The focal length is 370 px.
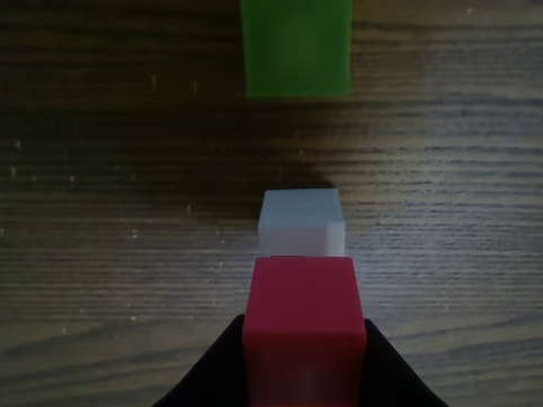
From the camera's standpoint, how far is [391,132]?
12.0 centimetres

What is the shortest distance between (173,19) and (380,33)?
62mm

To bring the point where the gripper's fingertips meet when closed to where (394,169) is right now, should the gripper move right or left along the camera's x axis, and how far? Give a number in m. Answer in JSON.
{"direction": "right", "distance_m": 0.035}

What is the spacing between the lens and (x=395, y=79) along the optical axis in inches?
4.45

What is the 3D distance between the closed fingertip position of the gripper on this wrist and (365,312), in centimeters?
6.5

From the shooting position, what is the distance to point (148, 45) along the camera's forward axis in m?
0.115

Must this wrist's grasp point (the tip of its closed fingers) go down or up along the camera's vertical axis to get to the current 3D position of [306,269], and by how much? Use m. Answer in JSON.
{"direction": "up", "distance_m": 0.019}

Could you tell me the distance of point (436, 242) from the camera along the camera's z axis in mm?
136

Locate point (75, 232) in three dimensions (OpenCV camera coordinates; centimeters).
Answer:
(-7.4, 1.1, 14.5)

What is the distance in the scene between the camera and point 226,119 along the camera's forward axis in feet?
0.401

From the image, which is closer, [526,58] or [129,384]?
[526,58]

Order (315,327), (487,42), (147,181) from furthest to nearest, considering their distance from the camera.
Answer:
(147,181) > (487,42) > (315,327)

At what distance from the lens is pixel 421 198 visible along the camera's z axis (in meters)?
0.129

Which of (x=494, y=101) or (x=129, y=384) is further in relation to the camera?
(x=129, y=384)

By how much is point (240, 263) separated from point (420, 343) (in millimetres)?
87

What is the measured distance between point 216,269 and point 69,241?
57mm

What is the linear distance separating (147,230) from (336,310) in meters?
0.088

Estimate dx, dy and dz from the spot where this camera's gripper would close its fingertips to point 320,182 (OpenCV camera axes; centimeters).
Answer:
(1.0, -4.3, 3.3)

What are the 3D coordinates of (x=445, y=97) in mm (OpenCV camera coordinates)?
(56, -34, 114)

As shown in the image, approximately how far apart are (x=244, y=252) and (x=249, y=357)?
0.226 ft

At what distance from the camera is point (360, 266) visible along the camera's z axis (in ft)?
0.469

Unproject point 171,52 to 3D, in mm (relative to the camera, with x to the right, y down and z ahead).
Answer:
(-31, -47, 115)

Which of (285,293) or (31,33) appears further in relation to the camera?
(31,33)

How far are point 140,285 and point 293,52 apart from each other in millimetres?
112

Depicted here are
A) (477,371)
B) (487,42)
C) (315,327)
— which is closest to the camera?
(315,327)

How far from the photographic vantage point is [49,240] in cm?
14.7

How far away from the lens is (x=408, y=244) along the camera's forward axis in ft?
0.450
